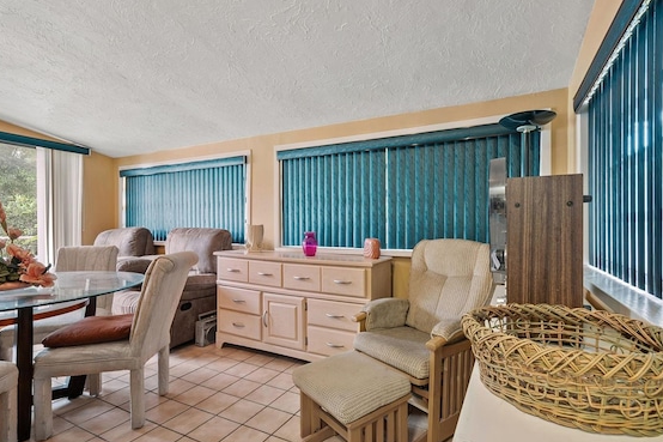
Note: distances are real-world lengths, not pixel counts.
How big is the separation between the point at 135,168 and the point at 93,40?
8.72ft

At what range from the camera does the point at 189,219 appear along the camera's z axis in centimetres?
447

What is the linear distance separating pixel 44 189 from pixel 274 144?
10.0 ft

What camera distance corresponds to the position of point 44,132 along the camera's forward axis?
4385 mm

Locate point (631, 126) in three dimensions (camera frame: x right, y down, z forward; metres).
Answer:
(1.17, -0.37, 1.26)

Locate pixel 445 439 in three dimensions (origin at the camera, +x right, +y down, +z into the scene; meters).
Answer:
(0.62, 1.18, 1.78)

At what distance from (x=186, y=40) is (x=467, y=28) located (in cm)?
180

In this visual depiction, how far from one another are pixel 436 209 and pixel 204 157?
2887mm

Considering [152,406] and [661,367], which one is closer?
[661,367]

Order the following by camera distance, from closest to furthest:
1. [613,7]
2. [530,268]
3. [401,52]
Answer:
[530,268] → [613,7] → [401,52]

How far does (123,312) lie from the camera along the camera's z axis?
319cm

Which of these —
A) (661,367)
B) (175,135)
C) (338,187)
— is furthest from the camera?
(175,135)

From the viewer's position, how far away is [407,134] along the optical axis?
114 inches

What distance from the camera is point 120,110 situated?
3615mm

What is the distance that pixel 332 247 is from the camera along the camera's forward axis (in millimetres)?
3328

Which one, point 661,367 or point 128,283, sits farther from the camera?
point 128,283

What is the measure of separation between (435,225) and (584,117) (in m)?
1.23

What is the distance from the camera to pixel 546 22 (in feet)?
5.80

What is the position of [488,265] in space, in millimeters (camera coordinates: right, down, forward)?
(985, 277, 2056)

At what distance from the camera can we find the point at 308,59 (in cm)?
239

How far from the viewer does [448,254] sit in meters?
2.35

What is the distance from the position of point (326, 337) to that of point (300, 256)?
0.73 meters

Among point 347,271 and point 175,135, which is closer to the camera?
point 347,271
